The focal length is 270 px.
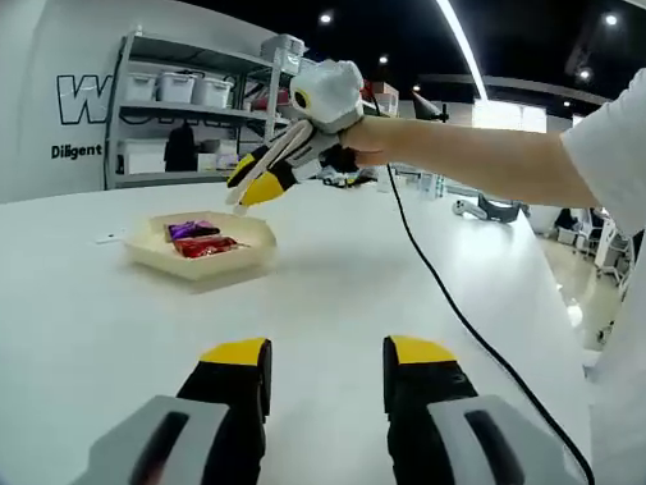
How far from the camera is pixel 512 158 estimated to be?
23.9cm

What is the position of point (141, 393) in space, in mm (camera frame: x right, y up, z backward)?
(-110, -96, -119)

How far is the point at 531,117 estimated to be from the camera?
12.120 ft

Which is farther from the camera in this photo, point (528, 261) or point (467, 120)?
point (467, 120)

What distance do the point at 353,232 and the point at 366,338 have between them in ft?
1.101

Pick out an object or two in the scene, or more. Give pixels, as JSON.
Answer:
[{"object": "white wall", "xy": [37, 78]}]

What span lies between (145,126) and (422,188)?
8.550 ft

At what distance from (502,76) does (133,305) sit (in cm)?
567.8

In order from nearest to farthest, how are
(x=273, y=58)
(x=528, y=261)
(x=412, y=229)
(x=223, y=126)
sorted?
(x=528, y=261) → (x=412, y=229) → (x=273, y=58) → (x=223, y=126)

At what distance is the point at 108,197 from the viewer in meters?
0.624

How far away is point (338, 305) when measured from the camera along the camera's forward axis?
10.31 inches

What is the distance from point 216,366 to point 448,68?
17.991 ft

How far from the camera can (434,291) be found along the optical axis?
0.997ft

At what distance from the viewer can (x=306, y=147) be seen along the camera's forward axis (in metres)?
0.298

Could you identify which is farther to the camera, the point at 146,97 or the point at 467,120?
the point at 467,120

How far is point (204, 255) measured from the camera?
29.7 cm

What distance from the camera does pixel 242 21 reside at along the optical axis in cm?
234.7

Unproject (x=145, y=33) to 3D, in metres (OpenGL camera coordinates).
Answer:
(-1.413, 1.585, -1.277)
